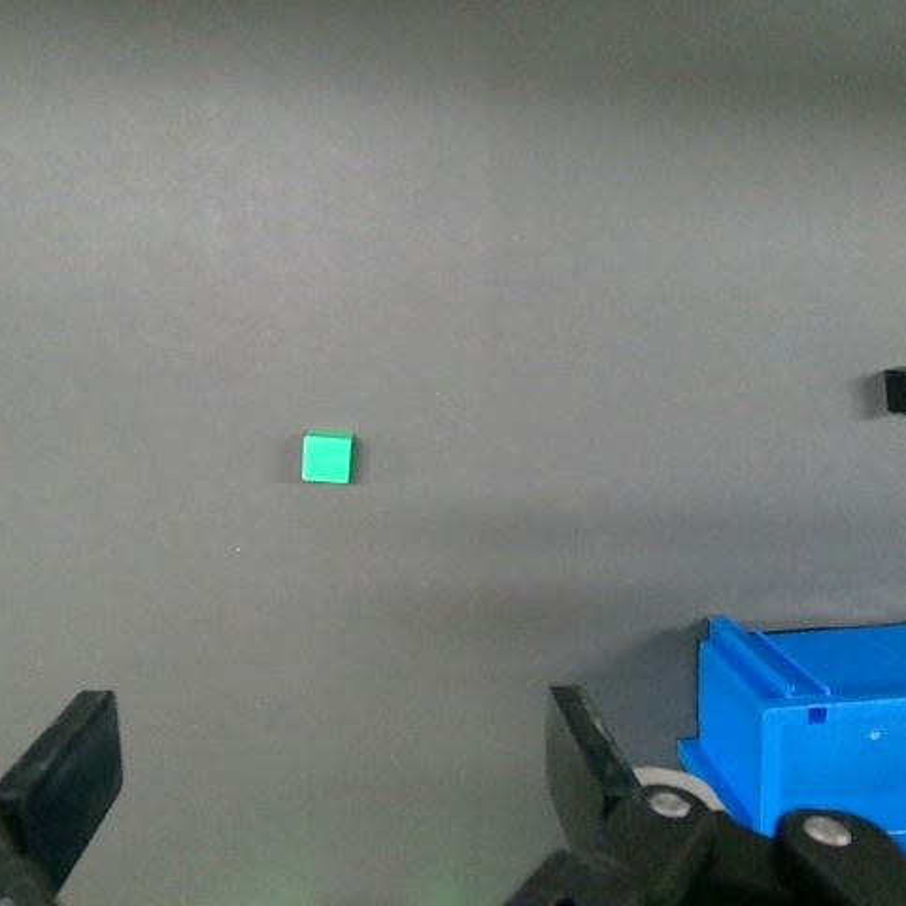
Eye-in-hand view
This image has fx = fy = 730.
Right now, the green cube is forty-two centimetres from the gripper tips.
